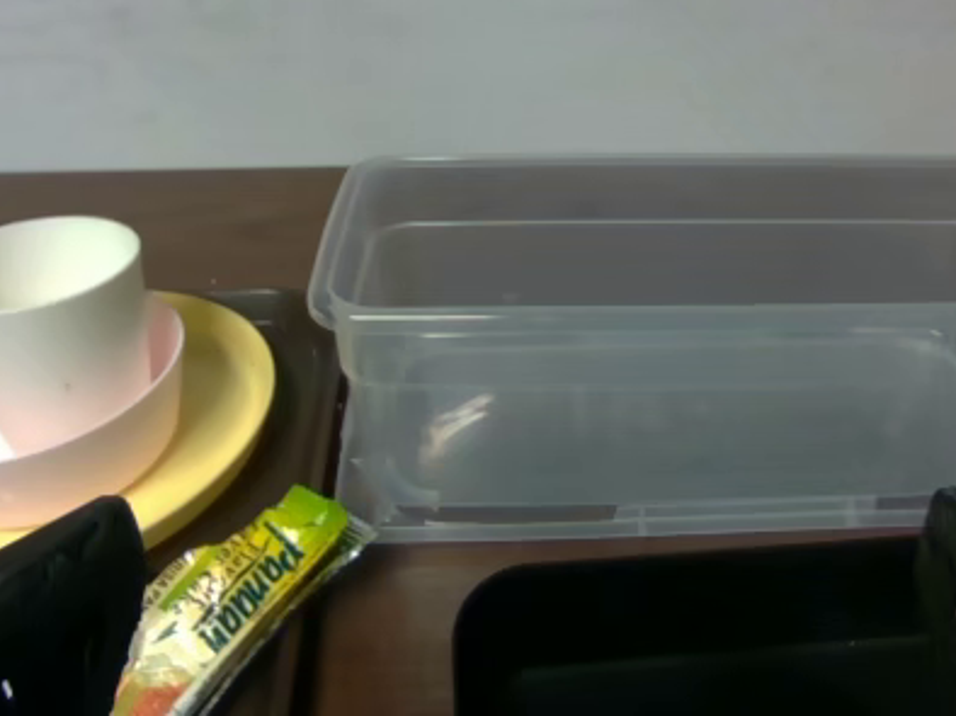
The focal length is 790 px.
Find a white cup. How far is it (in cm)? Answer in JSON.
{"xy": [49, 307], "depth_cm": 27.8}
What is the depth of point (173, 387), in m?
0.320
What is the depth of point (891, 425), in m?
0.303
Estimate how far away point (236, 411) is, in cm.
34.6
